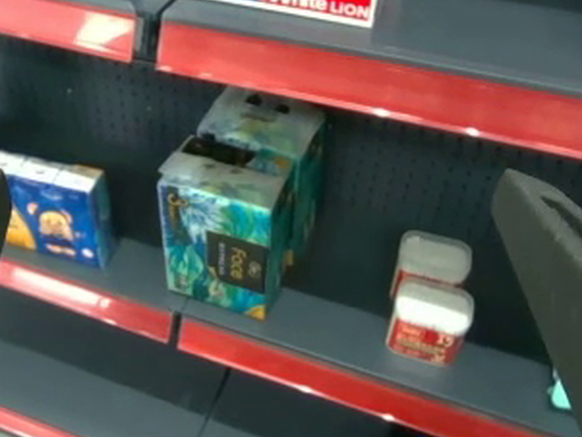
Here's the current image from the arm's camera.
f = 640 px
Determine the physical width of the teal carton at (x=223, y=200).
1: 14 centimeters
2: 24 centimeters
1
